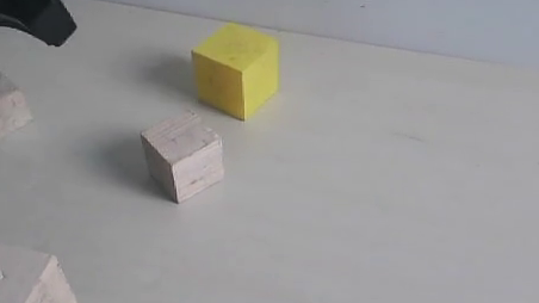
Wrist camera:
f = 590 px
The yellow cube has a width of 0.082 meters.
Along the camera's viewing axis, the yellow cube is 0.541 meters out.
